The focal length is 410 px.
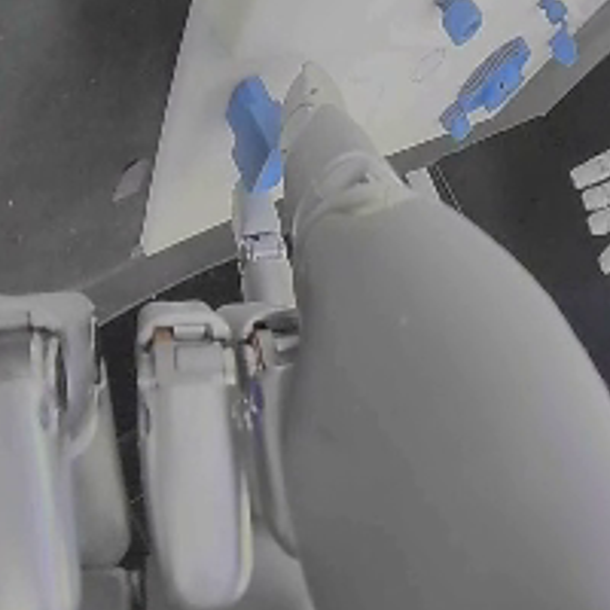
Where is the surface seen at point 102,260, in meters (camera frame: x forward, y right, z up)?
(0.182, -0.096, 0.015)

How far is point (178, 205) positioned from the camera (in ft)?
0.575

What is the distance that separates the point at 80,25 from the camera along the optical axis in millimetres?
84

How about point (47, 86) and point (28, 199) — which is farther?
point (28, 199)

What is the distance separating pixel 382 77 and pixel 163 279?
0.159 metres

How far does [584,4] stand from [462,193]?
3.213 feet

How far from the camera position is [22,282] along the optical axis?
5.98 inches

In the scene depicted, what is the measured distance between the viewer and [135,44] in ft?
0.325

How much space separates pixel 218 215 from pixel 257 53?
0.372 feet

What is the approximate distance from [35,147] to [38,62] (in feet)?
0.088

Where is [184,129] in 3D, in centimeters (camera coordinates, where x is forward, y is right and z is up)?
(13.4, -4.2, 4.7)

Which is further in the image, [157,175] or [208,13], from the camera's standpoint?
[157,175]

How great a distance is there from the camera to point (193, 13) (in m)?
0.099

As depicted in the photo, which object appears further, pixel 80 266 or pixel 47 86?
pixel 80 266

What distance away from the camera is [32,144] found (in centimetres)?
10.3

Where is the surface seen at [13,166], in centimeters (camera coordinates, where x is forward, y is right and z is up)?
(10.4, -8.8, 3.1)

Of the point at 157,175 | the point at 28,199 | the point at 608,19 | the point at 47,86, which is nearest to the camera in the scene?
the point at 47,86

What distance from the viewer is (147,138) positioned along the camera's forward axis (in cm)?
13.5

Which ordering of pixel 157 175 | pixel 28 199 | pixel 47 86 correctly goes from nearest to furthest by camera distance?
pixel 47 86 → pixel 28 199 → pixel 157 175

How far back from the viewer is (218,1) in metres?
0.090

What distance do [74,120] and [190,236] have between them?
0.103 meters

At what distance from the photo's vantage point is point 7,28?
7.1 centimetres
